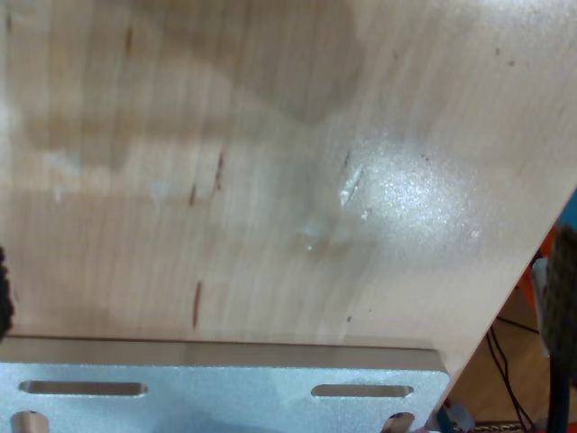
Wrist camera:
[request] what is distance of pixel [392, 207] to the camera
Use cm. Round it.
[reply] 13 centimeters.
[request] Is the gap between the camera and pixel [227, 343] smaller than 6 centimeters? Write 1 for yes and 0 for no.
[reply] 0
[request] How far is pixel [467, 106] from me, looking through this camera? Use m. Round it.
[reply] 0.12 meters.
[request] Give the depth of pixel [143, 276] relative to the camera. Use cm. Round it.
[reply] 13 centimeters.
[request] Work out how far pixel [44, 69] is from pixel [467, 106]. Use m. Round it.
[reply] 0.08 meters.
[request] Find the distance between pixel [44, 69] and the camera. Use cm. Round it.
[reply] 10 centimeters.
